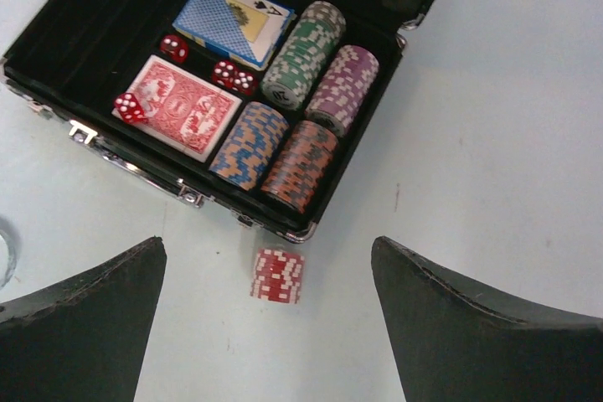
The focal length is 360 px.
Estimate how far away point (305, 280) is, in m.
0.309
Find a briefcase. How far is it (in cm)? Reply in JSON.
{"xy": [75, 59], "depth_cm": 31.2}
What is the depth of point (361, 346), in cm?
29.9
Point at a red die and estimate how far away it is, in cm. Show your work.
Pixel: (174, 46)
Opposite edges: (164, 37), (186, 56)
Apparent span = √((186 - 164)² + (56 - 37)²) = 29 px
Physical span ≈ 2.4 cm
Depth = focal length × physical span / apparent span = 360 × 2.4 / 29 = 29.8 cm
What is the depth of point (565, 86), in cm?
34.9
